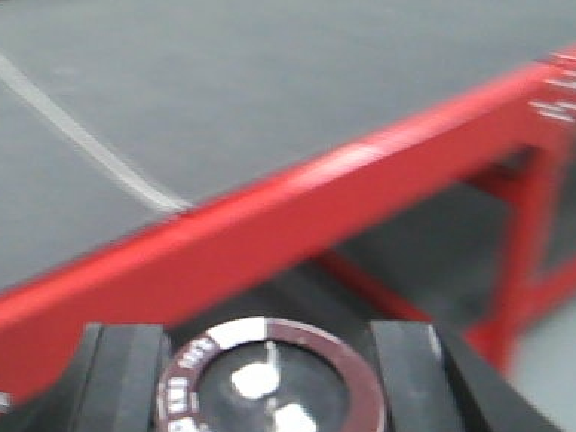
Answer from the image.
sensor-to-dark maroon cylinder at x=272, y=410 distance:
98 mm
farther of the spot at x=144, y=218 and the spot at x=150, y=45:
the spot at x=150, y=45
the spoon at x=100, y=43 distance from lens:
can't see any spoon
